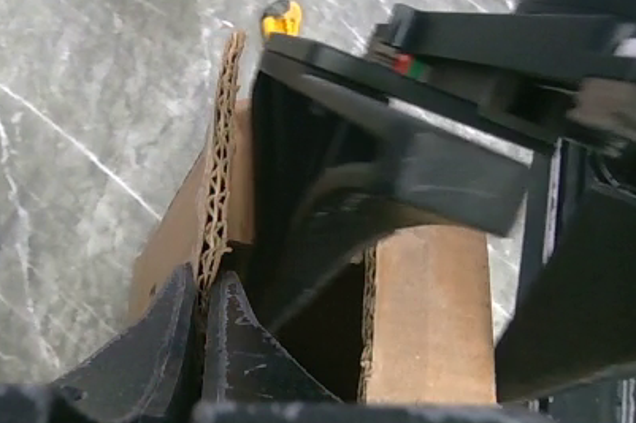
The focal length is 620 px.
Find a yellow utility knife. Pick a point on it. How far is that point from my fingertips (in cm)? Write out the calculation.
Where the fingertips would meet: at (209, 283), depth ≈ 14.9 cm
Yellow utility knife: at (279, 19), depth ≈ 48.3 cm
Ahead = object depth − fingertip depth = 48.3 − 14.9 = 33.4 cm
Right of the fingertips ≈ 4.1 cm
Down from the fingertips ≈ -16.6 cm
Distance = √(ahead² + right² + down²) = √(33.4² + 4.1² + (-16.6)²) = 37.5 cm
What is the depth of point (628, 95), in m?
0.09
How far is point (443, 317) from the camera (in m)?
0.19
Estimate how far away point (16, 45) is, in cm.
42.7
